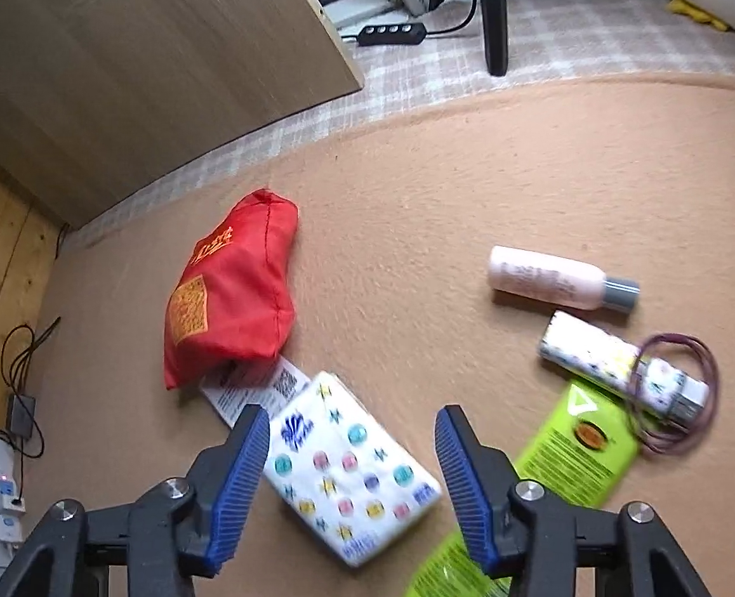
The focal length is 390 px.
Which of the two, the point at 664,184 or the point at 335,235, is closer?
the point at 664,184

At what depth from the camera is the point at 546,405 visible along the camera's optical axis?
0.157 metres

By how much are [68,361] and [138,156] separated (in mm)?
272

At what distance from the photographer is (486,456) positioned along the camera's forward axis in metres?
0.089

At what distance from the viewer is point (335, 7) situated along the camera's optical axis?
342 mm

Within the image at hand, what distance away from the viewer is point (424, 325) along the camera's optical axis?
19.8 cm

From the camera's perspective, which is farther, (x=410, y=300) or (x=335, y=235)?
(x=335, y=235)

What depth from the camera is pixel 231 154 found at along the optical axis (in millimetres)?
348

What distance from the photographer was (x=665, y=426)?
0.125m

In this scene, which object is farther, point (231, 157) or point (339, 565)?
point (231, 157)

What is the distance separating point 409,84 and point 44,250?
0.676 metres

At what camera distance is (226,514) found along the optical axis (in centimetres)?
7.2

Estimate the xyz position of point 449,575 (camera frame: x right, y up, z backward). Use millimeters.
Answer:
(36, -117, -133)

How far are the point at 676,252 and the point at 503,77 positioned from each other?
0.168 m

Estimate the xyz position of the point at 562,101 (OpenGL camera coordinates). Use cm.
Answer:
(12.4, 12.6, -20.4)

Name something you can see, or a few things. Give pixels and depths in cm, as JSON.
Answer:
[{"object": "flat printed sheet", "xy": [254, 386], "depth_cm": 22.3}, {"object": "tissue pack", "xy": [348, 474], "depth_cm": 14.9}, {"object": "pink bottle", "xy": [558, 275], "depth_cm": 15.7}, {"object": "tan carpet", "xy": [475, 177], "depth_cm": 21.4}, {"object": "green tube", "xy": [570, 460], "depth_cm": 13.6}, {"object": "red snack bag", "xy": [234, 298], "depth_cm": 21.0}]

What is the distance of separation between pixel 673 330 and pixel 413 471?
0.134m

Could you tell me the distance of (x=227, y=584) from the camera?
191mm
